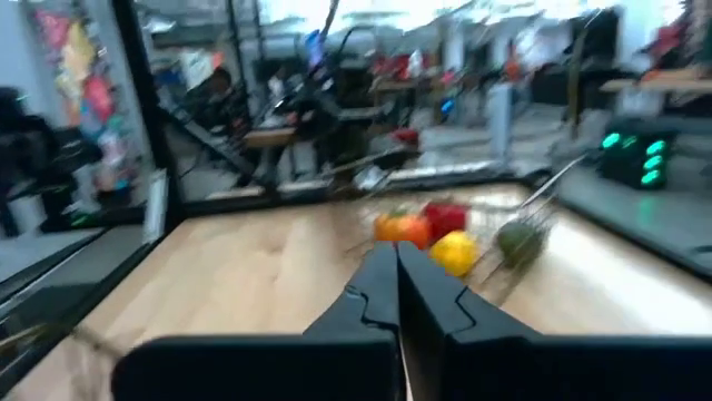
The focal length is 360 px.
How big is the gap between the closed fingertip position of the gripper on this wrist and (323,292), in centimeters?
37.0

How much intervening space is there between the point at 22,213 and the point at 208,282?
46.9cm

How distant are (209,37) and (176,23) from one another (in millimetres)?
395

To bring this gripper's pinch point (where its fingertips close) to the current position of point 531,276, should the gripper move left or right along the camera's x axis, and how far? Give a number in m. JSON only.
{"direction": "right", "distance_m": 0.199}

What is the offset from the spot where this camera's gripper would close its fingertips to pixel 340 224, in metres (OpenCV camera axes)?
(-0.040, 0.026, 0.575)

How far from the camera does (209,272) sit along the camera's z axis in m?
0.56

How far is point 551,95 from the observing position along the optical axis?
432.3cm

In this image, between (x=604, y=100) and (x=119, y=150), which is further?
(x=119, y=150)

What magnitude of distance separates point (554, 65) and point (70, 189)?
485.9 centimetres

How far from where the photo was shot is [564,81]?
410.7 centimetres

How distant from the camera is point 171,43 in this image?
154.37 inches

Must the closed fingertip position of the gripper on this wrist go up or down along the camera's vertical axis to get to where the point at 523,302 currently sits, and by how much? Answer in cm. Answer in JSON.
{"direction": "down", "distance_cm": 9.1}

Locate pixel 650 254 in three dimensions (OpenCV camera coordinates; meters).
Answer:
(0.374, 0.068, 0.454)

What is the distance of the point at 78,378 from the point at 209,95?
8.466 ft

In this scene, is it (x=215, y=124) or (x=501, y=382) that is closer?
(x=501, y=382)

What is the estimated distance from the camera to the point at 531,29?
4474mm

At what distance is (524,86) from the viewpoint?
4676 millimetres

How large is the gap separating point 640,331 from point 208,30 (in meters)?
4.38

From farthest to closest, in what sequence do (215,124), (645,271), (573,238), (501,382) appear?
(215,124), (573,238), (645,271), (501,382)

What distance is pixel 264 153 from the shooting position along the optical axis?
2366mm

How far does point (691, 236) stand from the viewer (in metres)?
2.29

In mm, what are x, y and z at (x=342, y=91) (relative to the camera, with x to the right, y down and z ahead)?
(-24, -180, 595)

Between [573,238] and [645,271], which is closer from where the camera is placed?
[645,271]

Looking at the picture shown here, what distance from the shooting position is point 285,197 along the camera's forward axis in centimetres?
82.9

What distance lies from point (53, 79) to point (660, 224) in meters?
5.11

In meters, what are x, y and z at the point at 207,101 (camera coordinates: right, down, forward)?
(-1.056, -0.700, 2.541)

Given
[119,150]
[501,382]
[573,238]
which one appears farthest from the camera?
[119,150]
